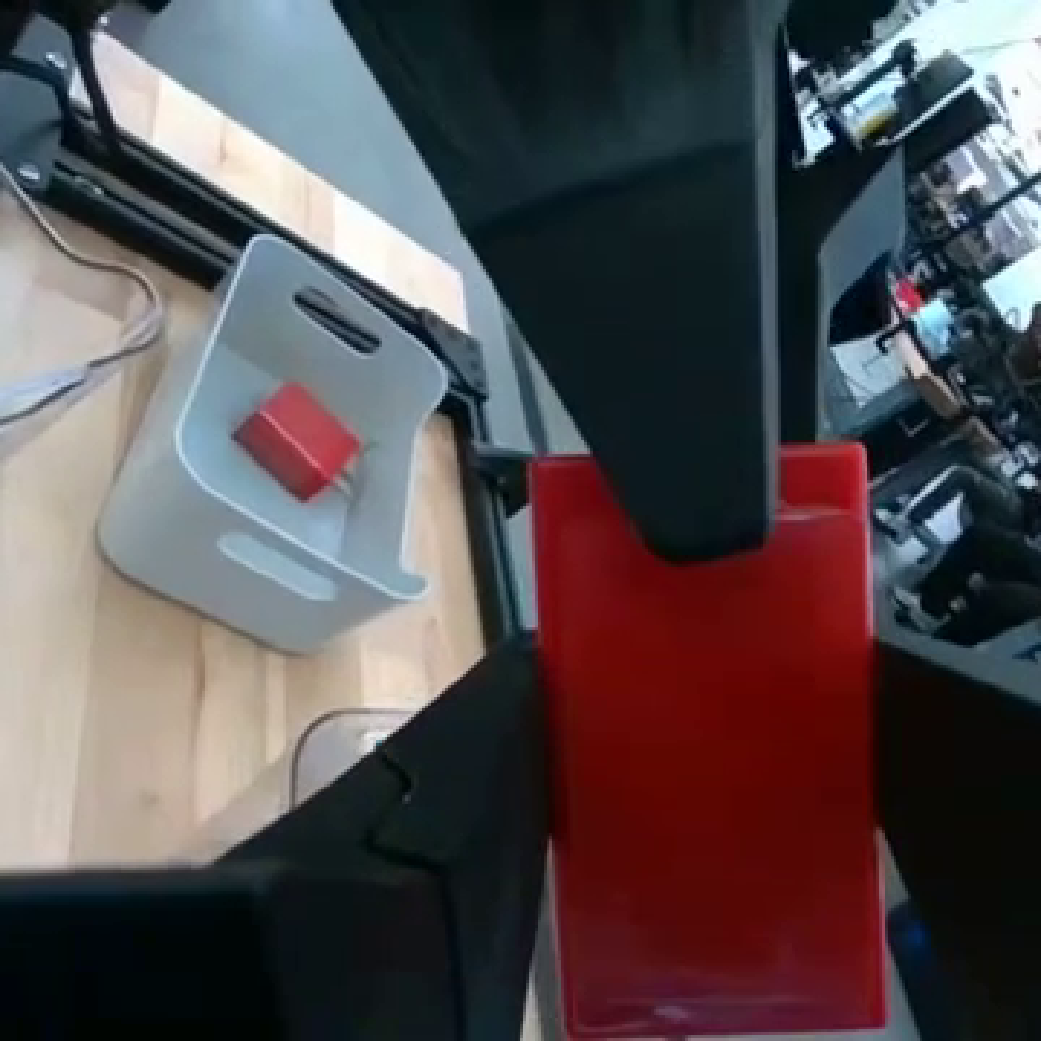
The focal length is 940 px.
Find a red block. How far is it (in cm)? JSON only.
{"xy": [293, 435], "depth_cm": 52.1}
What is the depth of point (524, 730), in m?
0.082
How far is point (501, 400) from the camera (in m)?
0.762
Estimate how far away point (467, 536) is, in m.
0.650
